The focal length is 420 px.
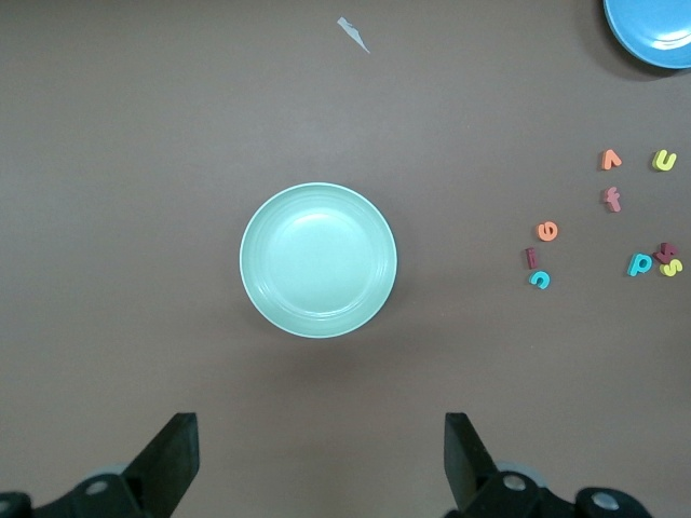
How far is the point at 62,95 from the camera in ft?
1.694

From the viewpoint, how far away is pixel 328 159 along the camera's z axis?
537 mm

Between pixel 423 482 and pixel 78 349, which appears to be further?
pixel 423 482

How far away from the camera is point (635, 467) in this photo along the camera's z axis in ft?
1.991

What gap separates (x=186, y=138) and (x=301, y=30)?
0.647ft

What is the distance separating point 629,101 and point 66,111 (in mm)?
718

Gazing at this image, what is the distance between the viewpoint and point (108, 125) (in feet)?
1.715

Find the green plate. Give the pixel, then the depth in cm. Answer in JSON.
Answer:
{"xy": [320, 259], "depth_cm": 54.9}

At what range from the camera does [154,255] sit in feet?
1.793

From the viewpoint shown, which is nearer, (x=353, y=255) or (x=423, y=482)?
(x=353, y=255)

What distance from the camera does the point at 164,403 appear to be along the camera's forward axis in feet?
1.882

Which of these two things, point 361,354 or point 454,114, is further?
point 361,354

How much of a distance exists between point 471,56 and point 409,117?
0.351 ft

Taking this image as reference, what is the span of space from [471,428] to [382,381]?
45.7cm

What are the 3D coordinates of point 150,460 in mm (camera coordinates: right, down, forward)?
(-56, 55, 116)

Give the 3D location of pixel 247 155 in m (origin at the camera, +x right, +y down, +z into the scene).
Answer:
(-0.129, -0.138, 0.533)

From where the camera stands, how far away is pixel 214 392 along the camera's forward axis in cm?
57.3

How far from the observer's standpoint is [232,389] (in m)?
0.574
